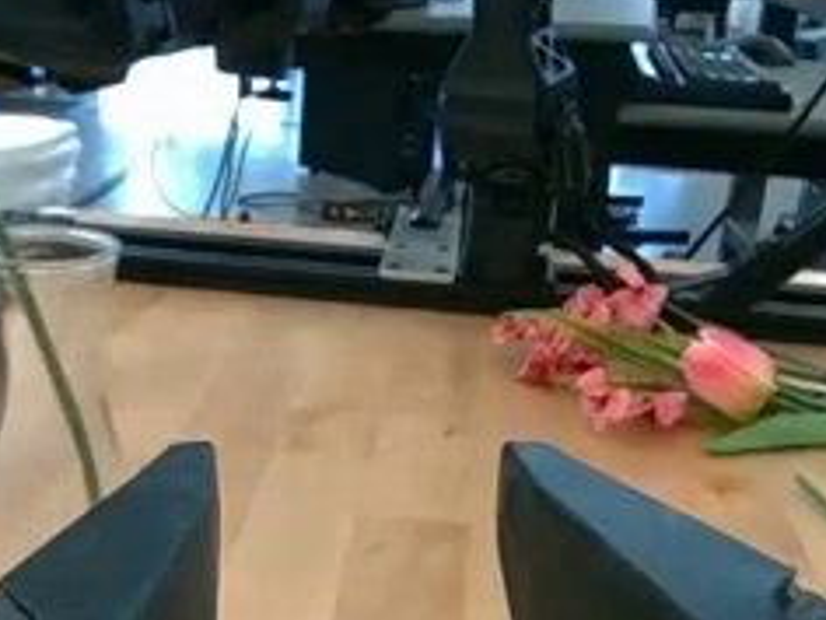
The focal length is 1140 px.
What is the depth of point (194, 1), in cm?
36.7
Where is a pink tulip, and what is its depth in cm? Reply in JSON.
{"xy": [729, 376], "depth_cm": 58.2}
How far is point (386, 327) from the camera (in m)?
0.746
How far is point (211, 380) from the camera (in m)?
0.652
